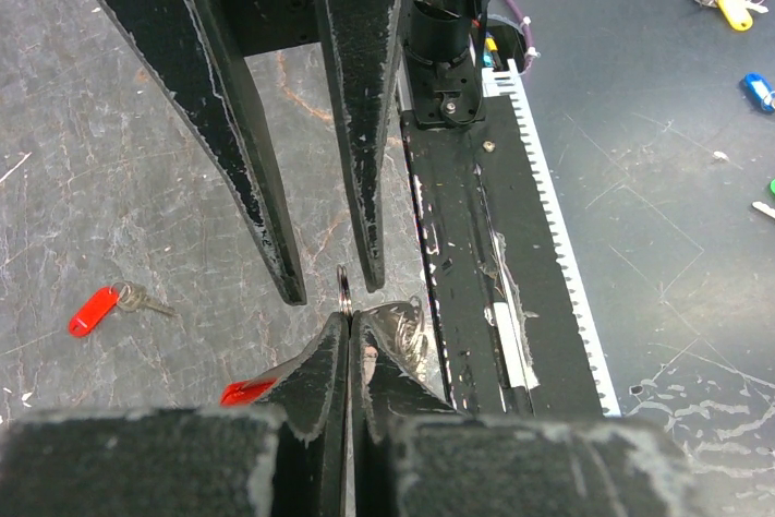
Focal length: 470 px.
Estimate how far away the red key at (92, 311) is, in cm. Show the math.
Real size: about 4.8 cm
Edge pixels: (71, 334), (113, 290)
Apparent size = sqrt((113 - 71)^2 + (334 - 290)^2) = 61 px
Depth = focal length * real size / apparent size = 470 * 4.8 / 61 = 37.0 cm
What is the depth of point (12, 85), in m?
0.496
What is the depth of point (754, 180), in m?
0.437
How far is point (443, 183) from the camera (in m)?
0.441
